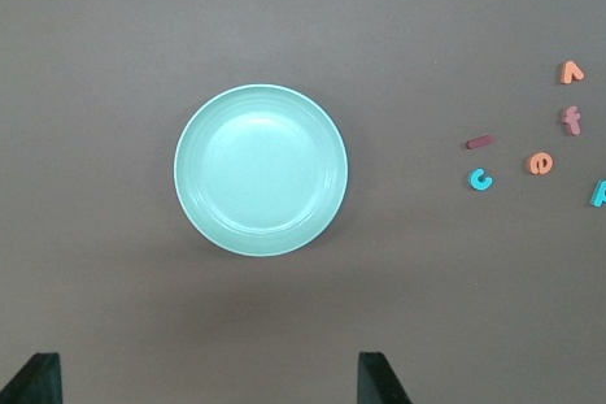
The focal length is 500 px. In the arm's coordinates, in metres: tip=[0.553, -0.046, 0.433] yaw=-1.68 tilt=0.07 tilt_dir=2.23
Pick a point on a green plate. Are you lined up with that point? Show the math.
Green plate: at (260, 153)
Going straight down, the gripper lands at: (251, 177)
Offset right in the image ~ 0.010 m
Offset up in the image ~ 0.027 m
Image right, in the arm's axes = (cos(yaw), sin(yaw)) = (cos(-1.68), sin(-1.68)) = (-0.109, -0.994)
Image up, in the arm's axes = (-sin(yaw), cos(yaw)) = (0.994, -0.109)
Move = offset right * image right + offset up * image up = 0.010 * (-0.109, -0.994) + 0.027 * (0.994, -0.109) = (0.026, -0.013) m
New position = tip + move = (0.553, -0.046) + (0.026, -0.013) = (0.579, -0.059) m
Distance to move = sqrt(0.026**2 + (-0.013)**2) = 0.029 m
Lined up (within 0.02 m)? 0.029 >= 0.02, so no
